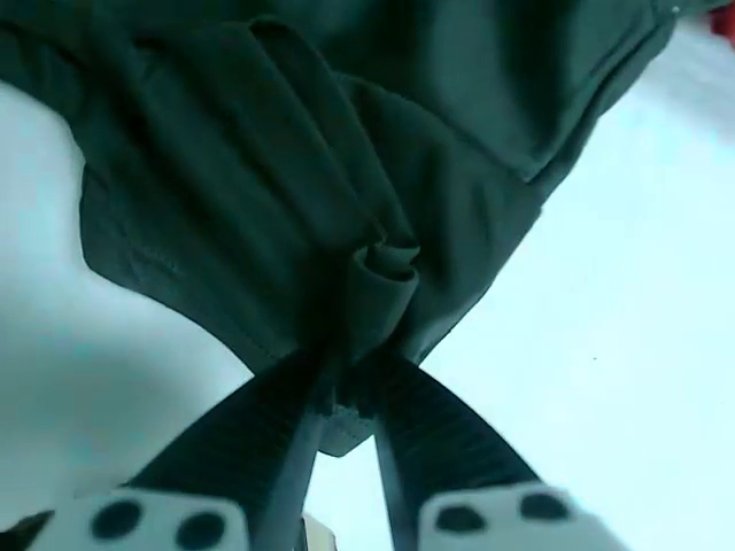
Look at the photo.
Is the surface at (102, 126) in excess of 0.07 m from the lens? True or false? true
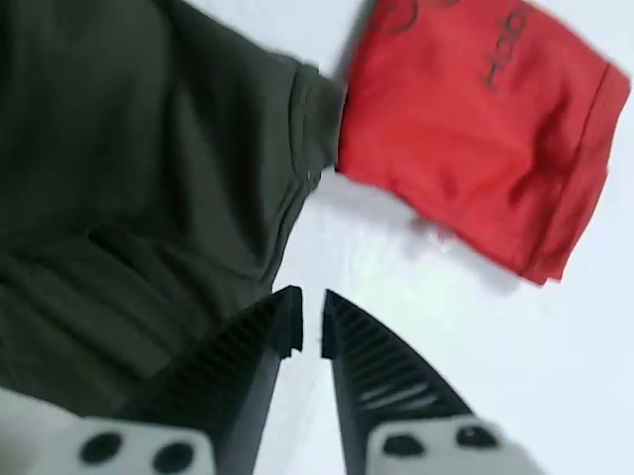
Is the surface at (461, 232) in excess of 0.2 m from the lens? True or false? true
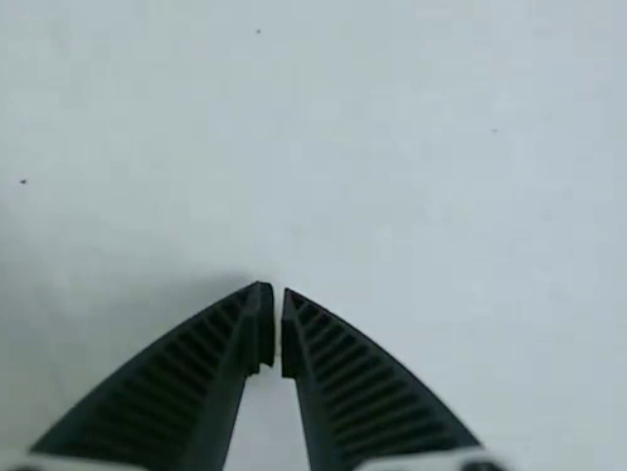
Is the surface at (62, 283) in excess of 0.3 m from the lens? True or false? false
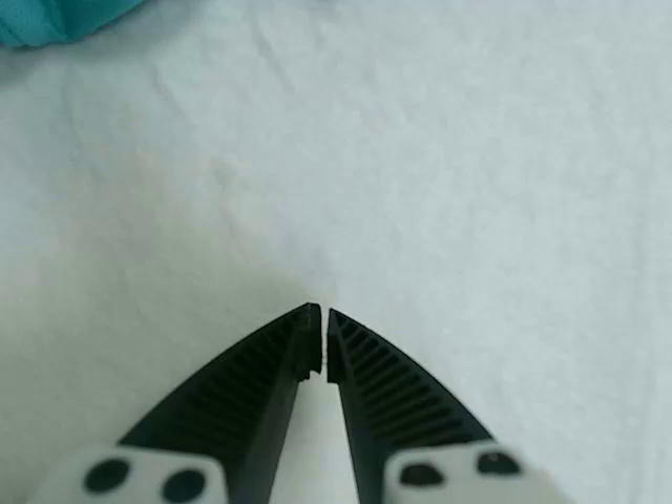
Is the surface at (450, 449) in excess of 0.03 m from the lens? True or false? true
